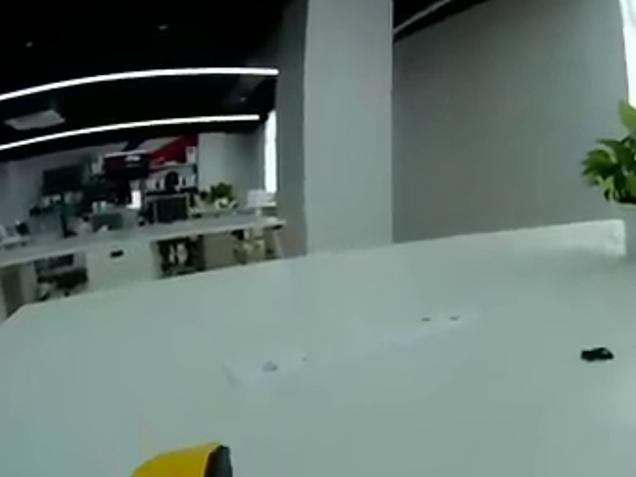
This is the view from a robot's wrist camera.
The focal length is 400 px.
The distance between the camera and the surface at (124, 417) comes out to 0.27 m.
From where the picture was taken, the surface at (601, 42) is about 1.75 m away.
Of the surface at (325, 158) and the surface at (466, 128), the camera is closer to the surface at (325, 158).
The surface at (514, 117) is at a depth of 2.45 m.
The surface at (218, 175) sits 5.31 m from the camera.
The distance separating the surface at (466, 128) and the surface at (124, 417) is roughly 3.11 m.
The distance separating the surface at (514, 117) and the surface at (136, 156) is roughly 3.71 m.
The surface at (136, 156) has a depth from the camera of 3.98 m.
